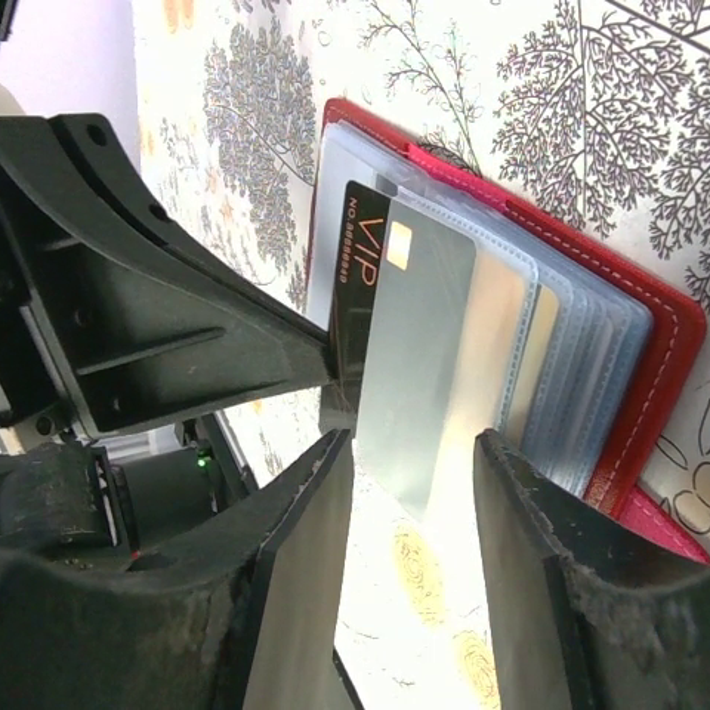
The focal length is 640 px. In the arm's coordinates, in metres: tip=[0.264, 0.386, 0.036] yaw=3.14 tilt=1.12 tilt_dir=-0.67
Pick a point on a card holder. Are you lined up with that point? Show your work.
Card holder: at (616, 496)
Spot straight below the gripper: (517, 414)
Error right in the picture ≈ 0.037 m
Error up in the picture ≈ -0.006 m
Picture right, in the arm's axes = (cos(yaw), sin(yaw)) = (cos(3.14), sin(3.14)) = (-1.000, 0.002)
Picture up, in the arm's axes = (-sin(yaw), cos(yaw)) = (-0.002, -1.000)
Move = error right × picture right + error up × picture up = 0.037 × (-1.000, 0.002) + (-0.006) × (-0.002, -1.000) = (-0.037, 0.006) m
New position = tip + move = (0.264, 0.386) + (-0.037, 0.006) = (0.227, 0.392) m
Distance to move = √((-0.037)² + 0.006²) = 0.037 m
Lined up (within 0.02 m)? 0.037 ≥ 0.02, so no
